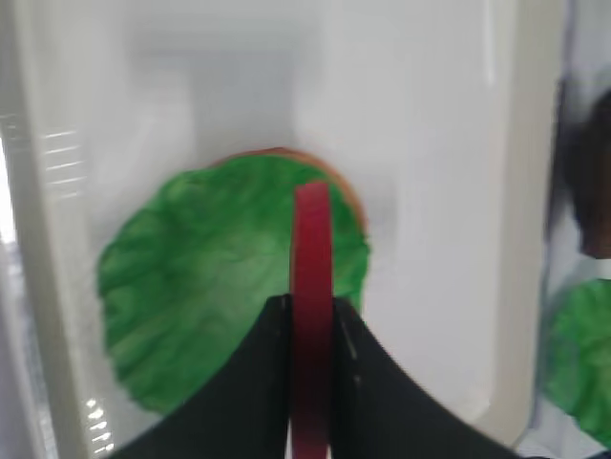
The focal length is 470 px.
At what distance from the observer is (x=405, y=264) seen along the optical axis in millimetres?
252

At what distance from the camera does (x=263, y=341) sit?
3.64 inches

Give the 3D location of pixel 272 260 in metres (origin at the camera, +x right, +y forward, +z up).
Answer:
(-0.015, 0.209, -0.023)

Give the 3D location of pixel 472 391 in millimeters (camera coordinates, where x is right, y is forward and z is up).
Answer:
(99, 283, -110)

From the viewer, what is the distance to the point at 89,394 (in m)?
0.212

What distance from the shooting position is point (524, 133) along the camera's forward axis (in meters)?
0.251

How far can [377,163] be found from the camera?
0.236 m

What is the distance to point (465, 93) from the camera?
242 mm

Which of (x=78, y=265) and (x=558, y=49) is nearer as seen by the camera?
(x=78, y=265)

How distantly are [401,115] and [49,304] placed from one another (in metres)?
0.183

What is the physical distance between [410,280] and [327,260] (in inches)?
6.34

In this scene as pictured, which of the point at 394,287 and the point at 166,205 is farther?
the point at 394,287

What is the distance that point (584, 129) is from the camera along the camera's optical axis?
0.853 feet

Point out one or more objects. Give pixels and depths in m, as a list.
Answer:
- lettuce (221,288): 0.204 m

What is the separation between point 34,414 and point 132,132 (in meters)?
0.130

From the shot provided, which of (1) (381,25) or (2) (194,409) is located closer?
(2) (194,409)

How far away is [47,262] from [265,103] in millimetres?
115

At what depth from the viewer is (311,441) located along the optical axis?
10.0 centimetres
